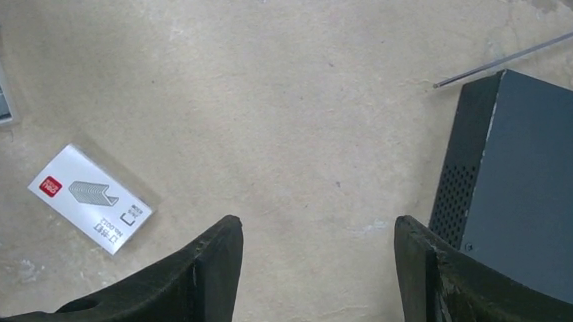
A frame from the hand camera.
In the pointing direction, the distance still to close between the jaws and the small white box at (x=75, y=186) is five centimetres.
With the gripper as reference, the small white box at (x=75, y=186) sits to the left.
